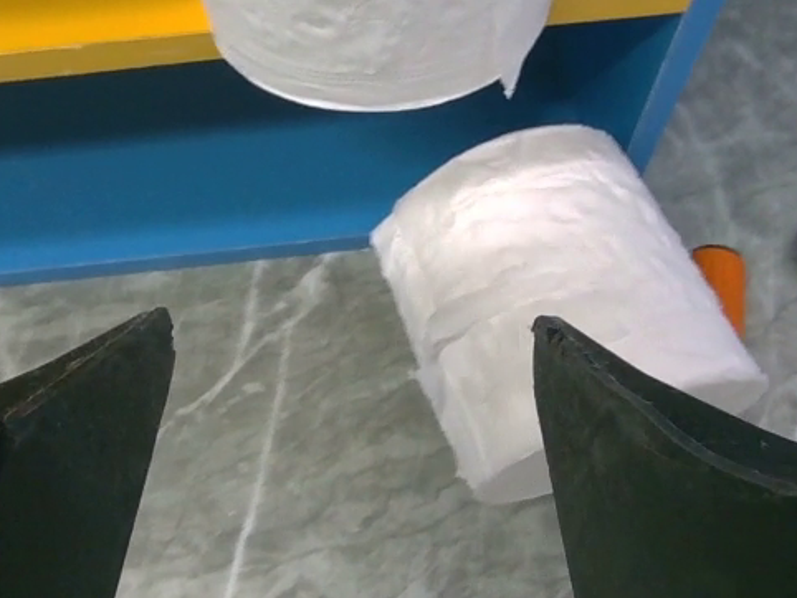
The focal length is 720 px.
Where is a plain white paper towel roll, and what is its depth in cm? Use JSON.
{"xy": [529, 235], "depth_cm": 22.9}
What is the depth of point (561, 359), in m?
0.12
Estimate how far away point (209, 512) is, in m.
0.28
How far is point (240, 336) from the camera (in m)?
0.32
